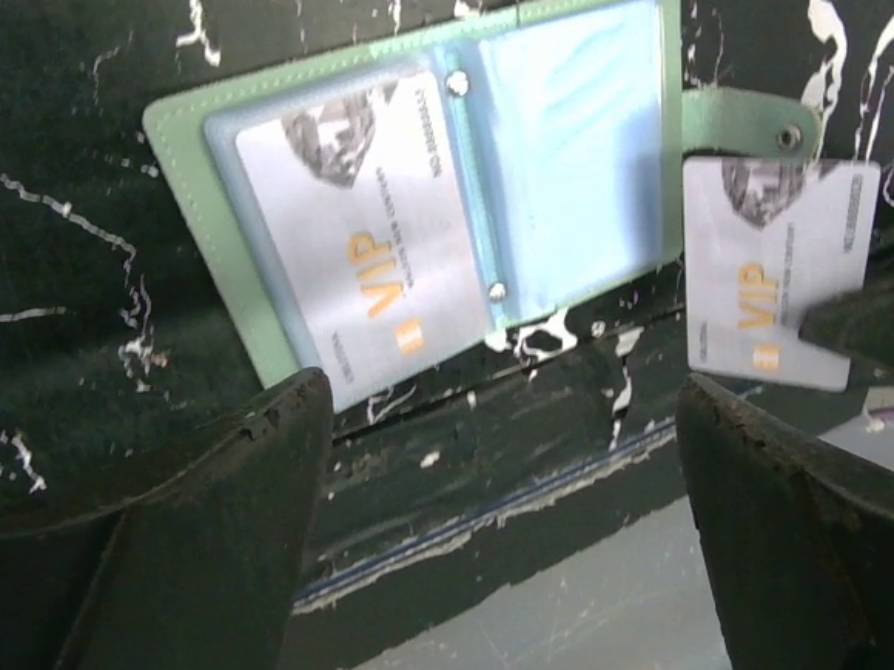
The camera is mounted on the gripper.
Q: Of the two upright gridlines in a rule-of-thirds overlay, which one, left or right, is closer to the VIP credit card at <776, 214>?
Options: right | left
A: right
Q: Pushing it away from the image centre, which direction does the VIP credit card at <776, 214> go: left or right?
Options: right | left
A: right
